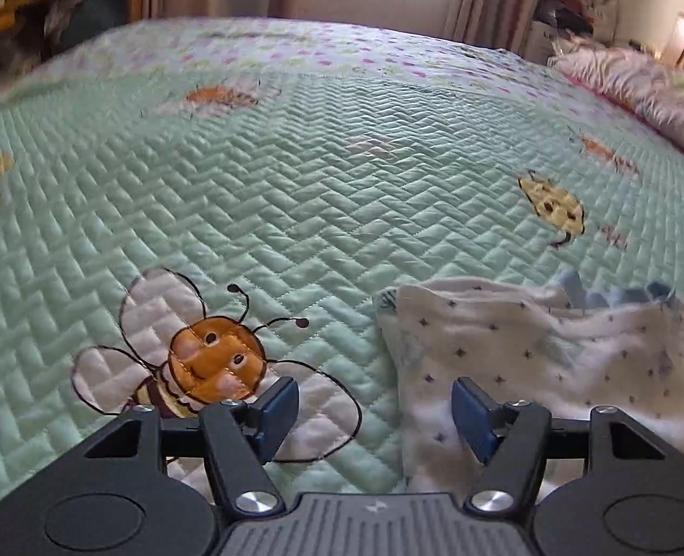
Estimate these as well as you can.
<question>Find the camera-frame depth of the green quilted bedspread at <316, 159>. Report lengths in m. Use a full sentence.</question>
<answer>Relative to the camera, the green quilted bedspread at <316, 159> sits at a depth of 0.34 metres.</answer>
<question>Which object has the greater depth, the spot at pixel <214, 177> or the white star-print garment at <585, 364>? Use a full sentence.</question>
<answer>Comparing the spot at pixel <214, 177> with the white star-print garment at <585, 364>, the object at greater depth is the spot at pixel <214, 177>.</answer>
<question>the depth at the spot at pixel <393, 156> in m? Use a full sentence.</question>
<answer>From the lens, the spot at pixel <393, 156> is about 0.36 metres away.</answer>
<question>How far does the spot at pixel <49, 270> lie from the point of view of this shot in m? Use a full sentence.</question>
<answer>From where the picture was taken, the spot at pixel <49, 270> is about 0.21 metres away.</answer>
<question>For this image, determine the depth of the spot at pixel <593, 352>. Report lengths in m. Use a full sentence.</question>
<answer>The spot at pixel <593, 352> lies at roughly 0.19 metres from the camera.</answer>
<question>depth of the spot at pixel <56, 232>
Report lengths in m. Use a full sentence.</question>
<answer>Seen from the camera, the spot at pixel <56, 232> lies at a depth of 0.24 metres.</answer>
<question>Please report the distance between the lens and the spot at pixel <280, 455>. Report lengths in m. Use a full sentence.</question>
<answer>The spot at pixel <280, 455> sits 0.15 metres from the camera.</answer>
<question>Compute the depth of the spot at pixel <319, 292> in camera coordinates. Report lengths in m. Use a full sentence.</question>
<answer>The spot at pixel <319, 292> sits 0.22 metres from the camera.</answer>
